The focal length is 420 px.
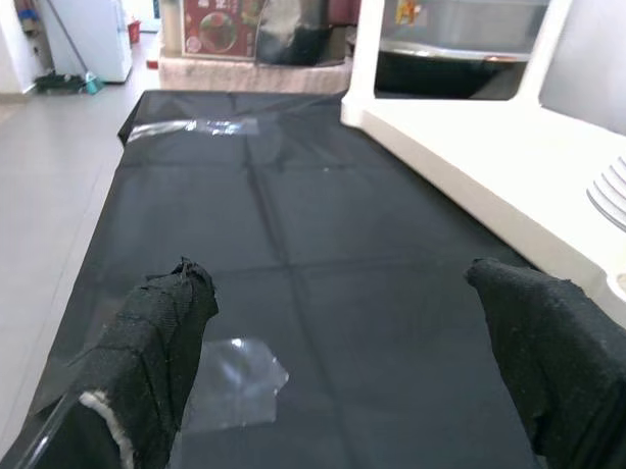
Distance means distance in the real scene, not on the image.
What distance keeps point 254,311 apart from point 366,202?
18.7 cm

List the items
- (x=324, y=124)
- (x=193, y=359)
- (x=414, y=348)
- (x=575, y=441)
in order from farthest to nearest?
(x=324, y=124), (x=414, y=348), (x=193, y=359), (x=575, y=441)

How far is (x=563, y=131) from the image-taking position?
64.3 cm

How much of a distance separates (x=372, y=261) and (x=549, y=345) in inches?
9.82

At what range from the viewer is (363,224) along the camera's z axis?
14.54 inches

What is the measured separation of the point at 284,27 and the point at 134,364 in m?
1.117

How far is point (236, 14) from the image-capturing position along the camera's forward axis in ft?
3.328

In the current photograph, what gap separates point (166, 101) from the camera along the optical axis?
0.666 meters

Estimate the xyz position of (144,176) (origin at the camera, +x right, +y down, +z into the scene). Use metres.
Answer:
(-0.172, -0.058, 0.422)

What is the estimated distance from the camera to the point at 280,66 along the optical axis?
3.527 ft

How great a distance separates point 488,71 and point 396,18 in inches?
10.35

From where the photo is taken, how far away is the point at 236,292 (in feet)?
0.915

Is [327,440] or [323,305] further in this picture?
[323,305]

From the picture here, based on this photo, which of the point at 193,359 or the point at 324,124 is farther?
the point at 324,124

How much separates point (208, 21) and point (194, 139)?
639mm

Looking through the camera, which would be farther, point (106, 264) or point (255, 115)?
point (255, 115)

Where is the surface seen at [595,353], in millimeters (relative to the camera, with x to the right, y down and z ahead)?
(44, 18, 63)

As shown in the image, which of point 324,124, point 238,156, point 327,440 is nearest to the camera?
point 327,440

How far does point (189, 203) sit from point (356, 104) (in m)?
0.334

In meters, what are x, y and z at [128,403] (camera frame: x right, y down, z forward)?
(-0.028, 0.026, 0.062)

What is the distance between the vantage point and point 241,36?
1.041m

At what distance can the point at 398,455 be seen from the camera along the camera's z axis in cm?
18.8

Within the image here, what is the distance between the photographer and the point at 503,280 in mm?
90
